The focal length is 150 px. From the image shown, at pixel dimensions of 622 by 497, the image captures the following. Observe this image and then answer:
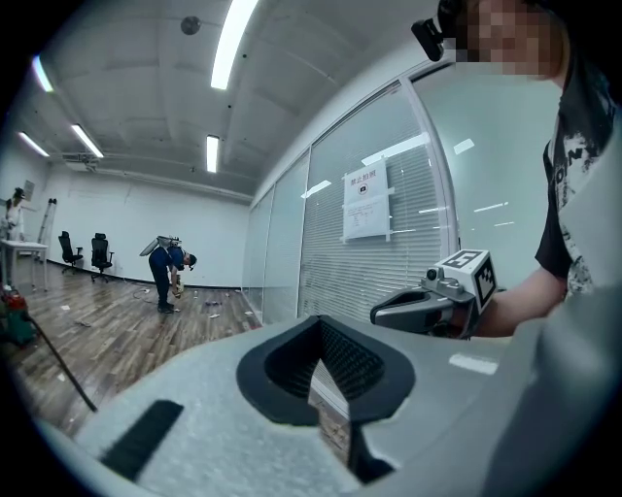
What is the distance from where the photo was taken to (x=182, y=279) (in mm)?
3198

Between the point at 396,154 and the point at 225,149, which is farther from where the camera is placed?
the point at 225,149

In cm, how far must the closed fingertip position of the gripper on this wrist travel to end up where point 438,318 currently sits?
14.0

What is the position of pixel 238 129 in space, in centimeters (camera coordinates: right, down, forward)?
(-167.3, -258.2, 247.5)

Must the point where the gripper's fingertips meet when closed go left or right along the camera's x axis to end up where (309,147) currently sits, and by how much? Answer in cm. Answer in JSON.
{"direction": "left", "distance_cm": 7.7}

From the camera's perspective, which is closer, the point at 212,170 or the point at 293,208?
the point at 293,208

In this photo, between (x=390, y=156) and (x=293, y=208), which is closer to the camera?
(x=390, y=156)

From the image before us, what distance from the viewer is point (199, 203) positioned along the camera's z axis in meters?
3.52

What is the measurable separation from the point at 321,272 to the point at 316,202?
620 millimetres

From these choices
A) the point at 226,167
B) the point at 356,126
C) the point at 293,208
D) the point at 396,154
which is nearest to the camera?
the point at 396,154

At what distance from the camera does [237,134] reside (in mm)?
2606

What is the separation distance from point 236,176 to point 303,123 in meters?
2.91

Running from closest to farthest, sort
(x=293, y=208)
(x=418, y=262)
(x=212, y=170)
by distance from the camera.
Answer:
(x=418, y=262) < (x=293, y=208) < (x=212, y=170)

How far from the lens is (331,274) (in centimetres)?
102.3

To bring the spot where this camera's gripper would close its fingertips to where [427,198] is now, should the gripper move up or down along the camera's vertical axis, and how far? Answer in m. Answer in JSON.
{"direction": "up", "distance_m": 0.279}

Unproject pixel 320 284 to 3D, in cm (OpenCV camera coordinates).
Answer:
(3.7, 28.9, 111.4)

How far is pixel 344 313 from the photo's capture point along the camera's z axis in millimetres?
885

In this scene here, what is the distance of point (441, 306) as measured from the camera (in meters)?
0.13

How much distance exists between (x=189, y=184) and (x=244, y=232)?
6.823ft

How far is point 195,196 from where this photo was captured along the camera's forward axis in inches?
135.54

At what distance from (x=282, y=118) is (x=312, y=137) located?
1.52 metres

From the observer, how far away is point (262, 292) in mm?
2266

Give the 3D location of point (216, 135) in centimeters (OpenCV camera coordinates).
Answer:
(-230.7, -262.2, 253.5)

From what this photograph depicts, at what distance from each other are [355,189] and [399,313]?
91.4 cm

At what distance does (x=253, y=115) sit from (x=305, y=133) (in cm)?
156.8

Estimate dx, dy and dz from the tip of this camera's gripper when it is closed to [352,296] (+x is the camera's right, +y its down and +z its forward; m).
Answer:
(0.217, 0.246, 0.748)

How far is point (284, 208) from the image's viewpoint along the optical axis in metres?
1.90
